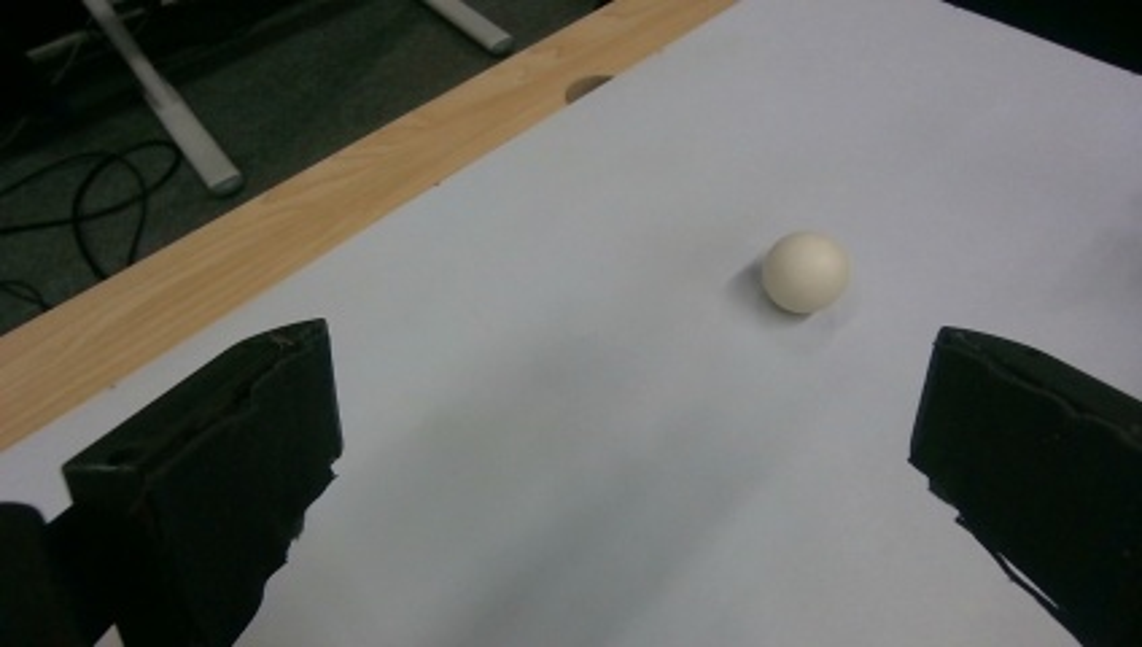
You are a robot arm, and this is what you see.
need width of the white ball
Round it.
4 cm
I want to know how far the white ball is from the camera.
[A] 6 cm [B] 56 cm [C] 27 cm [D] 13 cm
C
